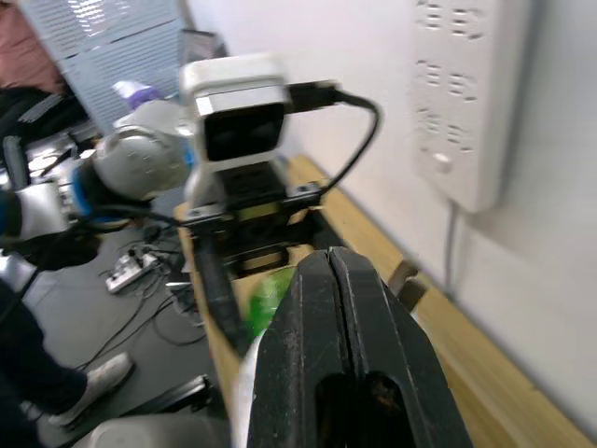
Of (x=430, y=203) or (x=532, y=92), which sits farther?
(x=430, y=203)

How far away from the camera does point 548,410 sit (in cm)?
35.2

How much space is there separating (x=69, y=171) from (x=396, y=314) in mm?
334

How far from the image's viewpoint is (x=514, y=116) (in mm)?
269

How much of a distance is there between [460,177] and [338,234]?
163mm

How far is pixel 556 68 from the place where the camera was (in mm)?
239

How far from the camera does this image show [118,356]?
1.12 metres

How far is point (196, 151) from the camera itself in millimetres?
195

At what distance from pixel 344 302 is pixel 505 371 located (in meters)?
0.41

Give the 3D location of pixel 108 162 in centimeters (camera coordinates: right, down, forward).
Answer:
(-14.9, -4.6, 28.7)

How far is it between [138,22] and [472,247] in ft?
3.89

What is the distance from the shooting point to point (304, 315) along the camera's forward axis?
6.7cm

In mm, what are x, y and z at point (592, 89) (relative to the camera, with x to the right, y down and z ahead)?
(187, -84, 227)

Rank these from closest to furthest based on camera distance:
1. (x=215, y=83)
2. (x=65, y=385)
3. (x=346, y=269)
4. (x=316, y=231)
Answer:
(x=346, y=269)
(x=215, y=83)
(x=316, y=231)
(x=65, y=385)

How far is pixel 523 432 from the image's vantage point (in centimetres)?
34.3

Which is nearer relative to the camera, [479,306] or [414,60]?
[414,60]

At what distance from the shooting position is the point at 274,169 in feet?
0.74

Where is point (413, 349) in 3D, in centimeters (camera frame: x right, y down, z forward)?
(2.1, 2.3, 6.4)

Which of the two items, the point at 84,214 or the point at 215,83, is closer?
the point at 215,83

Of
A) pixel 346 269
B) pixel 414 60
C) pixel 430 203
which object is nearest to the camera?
pixel 346 269

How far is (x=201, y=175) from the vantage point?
8.37 inches

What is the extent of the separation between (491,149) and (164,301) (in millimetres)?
1215

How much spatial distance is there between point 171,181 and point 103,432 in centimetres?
29.5
